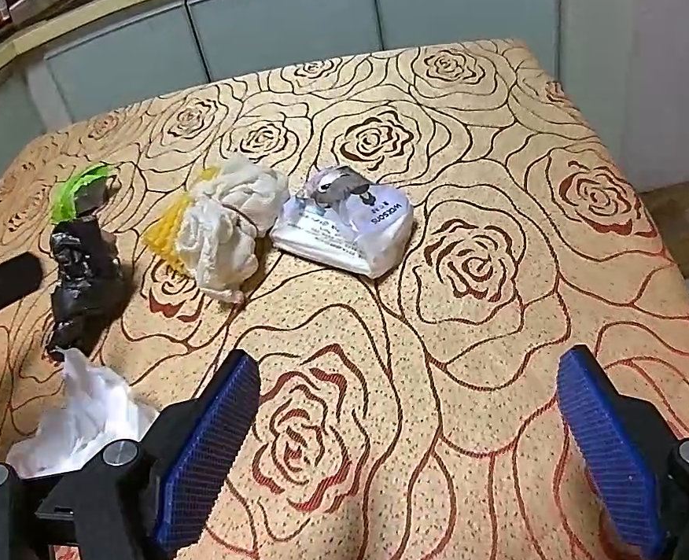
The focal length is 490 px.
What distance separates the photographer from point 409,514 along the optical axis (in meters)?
0.17

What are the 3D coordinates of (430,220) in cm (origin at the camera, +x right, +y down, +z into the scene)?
(5.0, -3.5, 27.9)

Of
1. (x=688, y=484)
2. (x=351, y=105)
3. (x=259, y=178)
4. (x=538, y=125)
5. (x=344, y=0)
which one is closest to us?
(x=688, y=484)

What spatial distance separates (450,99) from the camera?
14.73 inches

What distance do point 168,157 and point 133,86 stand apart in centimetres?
65.4

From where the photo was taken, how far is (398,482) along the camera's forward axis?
0.18 m

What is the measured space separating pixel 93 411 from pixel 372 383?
131 mm

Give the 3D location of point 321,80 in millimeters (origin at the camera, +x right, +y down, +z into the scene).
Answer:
(-27, -196, 451)

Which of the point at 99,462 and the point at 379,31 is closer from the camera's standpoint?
the point at 99,462

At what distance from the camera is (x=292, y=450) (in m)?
0.20

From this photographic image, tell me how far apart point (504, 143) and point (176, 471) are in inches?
12.04

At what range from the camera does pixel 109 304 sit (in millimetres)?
275

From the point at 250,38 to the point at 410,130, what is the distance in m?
0.66

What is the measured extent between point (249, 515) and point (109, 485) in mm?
127

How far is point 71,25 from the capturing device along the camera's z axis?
793 mm

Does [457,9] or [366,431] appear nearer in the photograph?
[366,431]

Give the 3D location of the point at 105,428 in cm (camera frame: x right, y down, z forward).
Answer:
(-10.9, 6.8, 19.4)

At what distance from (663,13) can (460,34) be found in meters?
0.41

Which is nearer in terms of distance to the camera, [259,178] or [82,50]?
[259,178]

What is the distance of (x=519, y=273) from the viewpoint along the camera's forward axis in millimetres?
237

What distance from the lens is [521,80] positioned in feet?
1.25

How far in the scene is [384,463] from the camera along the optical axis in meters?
0.19

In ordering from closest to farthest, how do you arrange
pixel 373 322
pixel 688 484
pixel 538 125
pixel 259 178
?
pixel 688 484 < pixel 373 322 < pixel 259 178 < pixel 538 125
